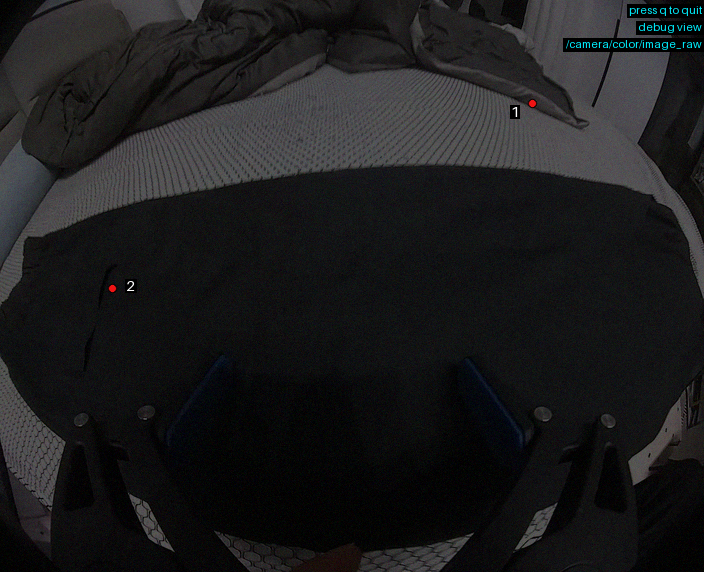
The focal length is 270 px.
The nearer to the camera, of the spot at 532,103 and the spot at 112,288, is the spot at 112,288.
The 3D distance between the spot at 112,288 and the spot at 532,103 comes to 72.9cm.
